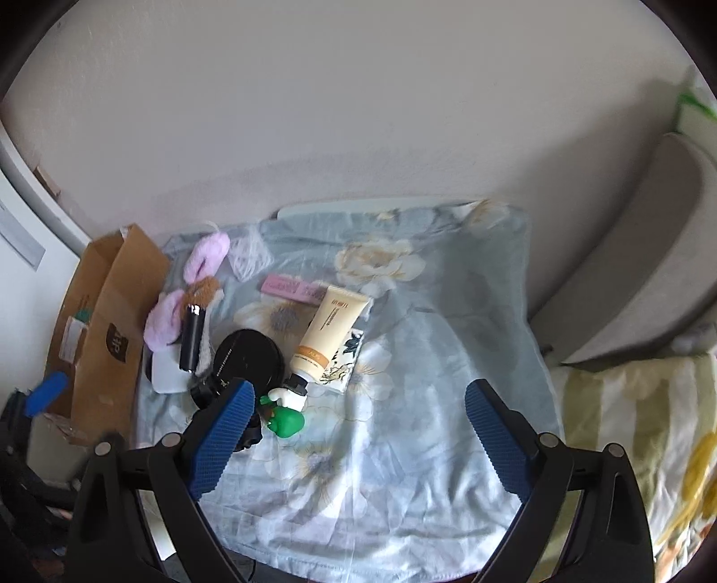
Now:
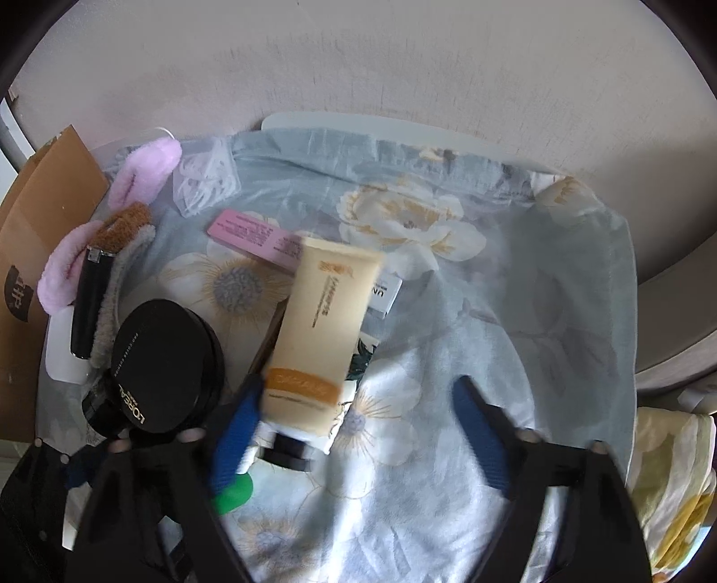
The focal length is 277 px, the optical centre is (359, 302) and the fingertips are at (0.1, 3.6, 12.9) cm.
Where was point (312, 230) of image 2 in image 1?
[321, 279]
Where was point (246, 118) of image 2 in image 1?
[266, 211]
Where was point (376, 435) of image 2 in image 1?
[370, 384]
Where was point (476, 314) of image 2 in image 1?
[419, 309]
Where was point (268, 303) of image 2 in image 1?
[303, 324]
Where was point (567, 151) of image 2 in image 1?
[476, 183]
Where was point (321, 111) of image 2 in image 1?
[313, 202]
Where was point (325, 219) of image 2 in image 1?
[328, 271]
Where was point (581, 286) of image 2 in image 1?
[495, 275]
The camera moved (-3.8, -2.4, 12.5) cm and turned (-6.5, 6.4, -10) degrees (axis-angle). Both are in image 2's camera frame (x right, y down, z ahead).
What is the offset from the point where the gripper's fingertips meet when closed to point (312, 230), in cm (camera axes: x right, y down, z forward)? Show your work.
Same point in image 1: (321, 279)
Lens distortion: small
Corrected for the turn = (321, 279) rotated by (6.5, -6.4, 10) degrees = (296, 237)
Disparity in x = 296 - 312 = -16 px
Pixels from centre = 296 - 359 = -63 px
Depth = (focal length * move right - pixels from centre * move ahead) / disparity = (277 * (-3.8) - (-63) * 12.5) / (-16) = (-1052.6 - (-787.5)) / (-16) = -265.1 / (-16) = 16.6 cm
Right of the camera ≈ -2.9 cm
Down from the camera ≈ -4.5 cm
Offset = (right, down, depth) - fingertips = (-2.9, -4.5, 16.6) - (0.1, 3.6, 12.9) = (-3.0, -8.1, 3.7) cm
Is that point where the fingertips would close? no
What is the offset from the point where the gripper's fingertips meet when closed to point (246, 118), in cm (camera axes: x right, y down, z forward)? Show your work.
Same point in image 1: (266, 211)
Lens distortion: too large to triangulate
Estimated depth ≈ 18.1 cm
Right of the camera ≈ -9.5 cm
Down from the camera ≈ -15.5 cm
Offset = (right, down, depth) - fingertips = (-9.5, -15.5, 18.1) - (0.1, 3.6, 12.9) = (-9.6, -19.1, 5.2) cm
Is that point where the fingertips would close? no
